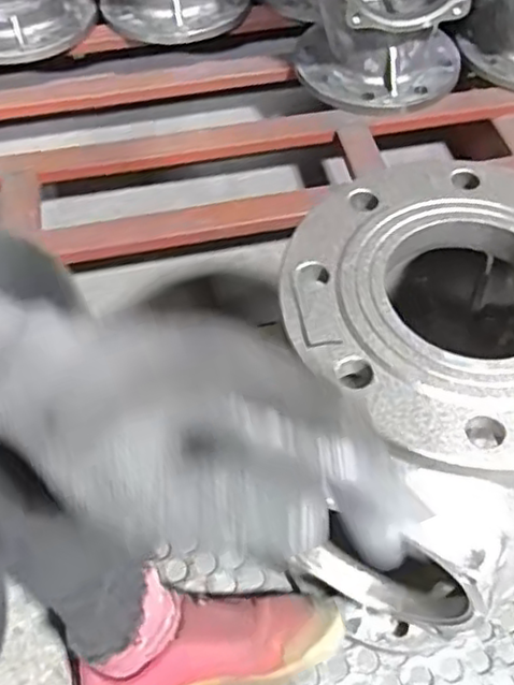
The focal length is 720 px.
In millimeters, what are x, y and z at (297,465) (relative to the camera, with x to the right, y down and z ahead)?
(13, 38, 228)

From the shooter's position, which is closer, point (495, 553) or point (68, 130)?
point (495, 553)

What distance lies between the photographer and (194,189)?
1031 mm

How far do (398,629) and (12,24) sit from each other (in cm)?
90.2

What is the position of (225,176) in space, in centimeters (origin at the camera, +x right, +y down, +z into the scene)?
(-4.4, -24.0, 102.6)

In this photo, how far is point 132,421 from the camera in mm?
234

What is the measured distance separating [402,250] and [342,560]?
10.45 inches

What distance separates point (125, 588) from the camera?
0.528m

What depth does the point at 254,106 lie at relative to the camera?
1.120 m

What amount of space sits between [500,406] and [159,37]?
0.851 meters

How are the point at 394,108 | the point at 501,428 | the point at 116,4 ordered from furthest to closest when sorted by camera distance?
1. the point at 116,4
2. the point at 394,108
3. the point at 501,428

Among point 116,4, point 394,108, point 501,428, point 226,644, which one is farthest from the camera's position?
point 116,4

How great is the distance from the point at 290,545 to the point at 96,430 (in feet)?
0.237

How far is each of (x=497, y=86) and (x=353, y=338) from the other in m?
0.666

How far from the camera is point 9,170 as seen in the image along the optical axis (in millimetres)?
866

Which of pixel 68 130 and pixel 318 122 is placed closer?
pixel 318 122

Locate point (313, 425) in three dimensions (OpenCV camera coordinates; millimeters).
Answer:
(19, 27, 238)

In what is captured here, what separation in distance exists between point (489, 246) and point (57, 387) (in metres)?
0.290

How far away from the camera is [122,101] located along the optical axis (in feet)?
3.650

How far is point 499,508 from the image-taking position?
44.7 cm

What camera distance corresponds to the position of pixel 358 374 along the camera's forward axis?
1.216ft

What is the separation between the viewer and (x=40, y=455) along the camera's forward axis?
24.4 cm

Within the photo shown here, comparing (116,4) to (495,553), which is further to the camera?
(116,4)
